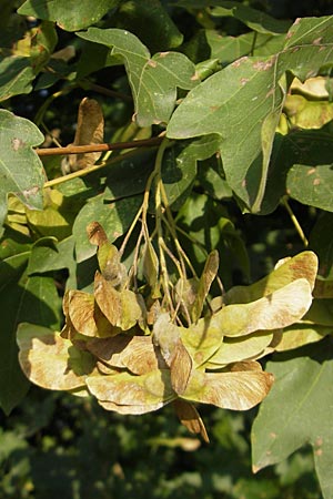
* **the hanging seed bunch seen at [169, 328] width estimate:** 7.7 cm
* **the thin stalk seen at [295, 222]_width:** 0.2 cm
